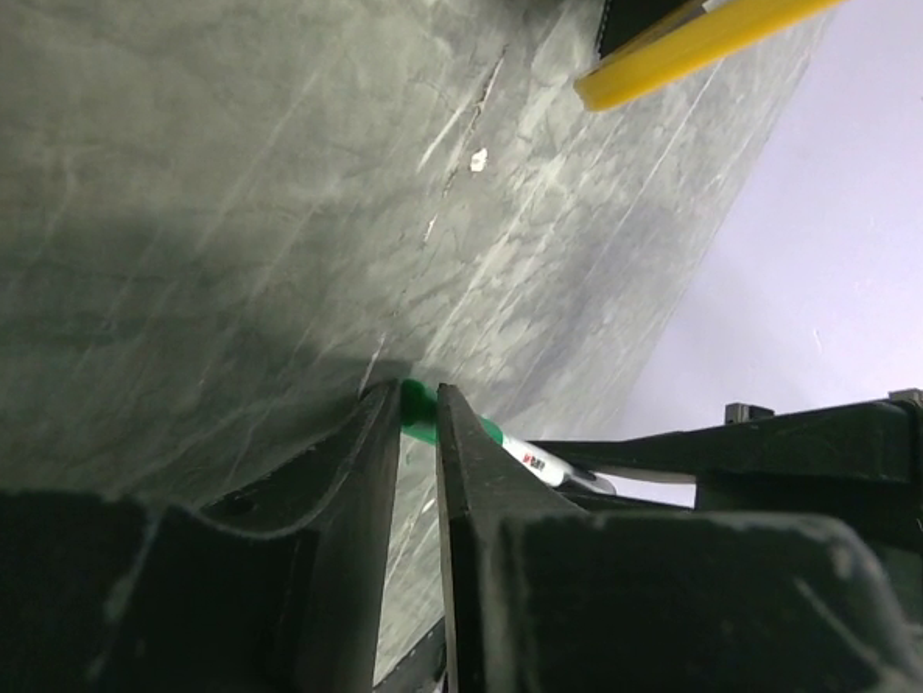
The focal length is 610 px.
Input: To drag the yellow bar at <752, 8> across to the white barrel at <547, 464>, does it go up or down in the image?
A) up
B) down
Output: B
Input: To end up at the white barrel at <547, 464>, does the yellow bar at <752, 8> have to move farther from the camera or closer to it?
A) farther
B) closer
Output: A
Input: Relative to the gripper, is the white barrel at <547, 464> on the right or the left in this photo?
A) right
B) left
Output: A
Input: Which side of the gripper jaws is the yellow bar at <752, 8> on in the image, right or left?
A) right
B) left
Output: A
